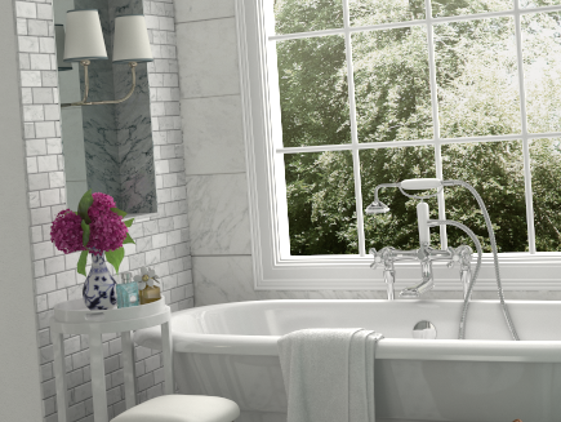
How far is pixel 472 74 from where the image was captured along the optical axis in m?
10.0

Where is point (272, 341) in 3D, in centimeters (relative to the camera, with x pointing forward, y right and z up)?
(413, -3, -46)

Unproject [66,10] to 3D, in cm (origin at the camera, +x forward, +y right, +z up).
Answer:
(493, -94, 87)

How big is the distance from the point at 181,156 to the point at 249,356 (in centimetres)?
150

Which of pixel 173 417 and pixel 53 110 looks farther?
pixel 53 110

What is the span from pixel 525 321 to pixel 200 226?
1.66 m

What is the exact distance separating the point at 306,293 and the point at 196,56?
1.23 metres

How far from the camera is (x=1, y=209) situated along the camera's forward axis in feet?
14.6

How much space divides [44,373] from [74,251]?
0.53 metres

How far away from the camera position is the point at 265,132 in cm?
526

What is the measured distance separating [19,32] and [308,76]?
647 centimetres

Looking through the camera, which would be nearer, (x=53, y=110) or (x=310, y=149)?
(x=53, y=110)

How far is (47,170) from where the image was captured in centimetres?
448

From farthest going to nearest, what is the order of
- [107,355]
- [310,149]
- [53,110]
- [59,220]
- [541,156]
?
1. [541,156]
2. [310,149]
3. [107,355]
4. [53,110]
5. [59,220]

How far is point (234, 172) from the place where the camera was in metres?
5.35

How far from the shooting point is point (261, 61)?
17.2 ft

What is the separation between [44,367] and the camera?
175 inches

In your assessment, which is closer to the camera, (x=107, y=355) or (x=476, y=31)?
(x=107, y=355)

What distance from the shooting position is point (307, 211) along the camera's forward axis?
10802mm

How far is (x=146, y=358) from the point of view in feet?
16.8

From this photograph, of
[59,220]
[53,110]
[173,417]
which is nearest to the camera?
[173,417]

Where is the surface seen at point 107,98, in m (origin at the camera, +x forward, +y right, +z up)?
(5.21, -0.79, 0.52)

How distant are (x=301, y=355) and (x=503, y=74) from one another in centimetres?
639
